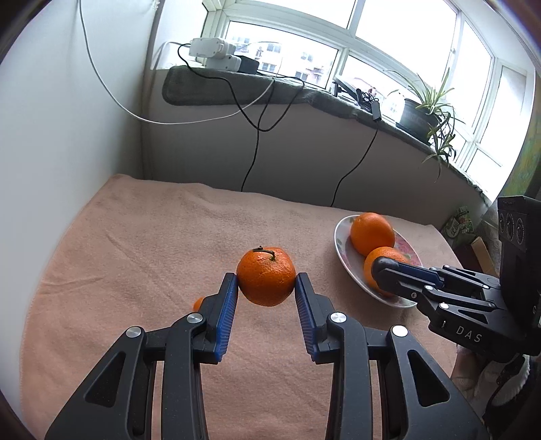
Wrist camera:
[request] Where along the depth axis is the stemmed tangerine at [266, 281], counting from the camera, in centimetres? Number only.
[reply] 10.8
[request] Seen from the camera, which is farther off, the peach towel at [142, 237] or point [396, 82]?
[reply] point [396, 82]
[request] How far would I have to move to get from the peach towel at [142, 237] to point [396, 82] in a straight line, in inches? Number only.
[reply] 61.4
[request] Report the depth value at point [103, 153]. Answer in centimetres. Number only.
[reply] 25.2
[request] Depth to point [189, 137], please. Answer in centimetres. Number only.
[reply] 40.5
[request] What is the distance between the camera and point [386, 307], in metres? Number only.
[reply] 0.239
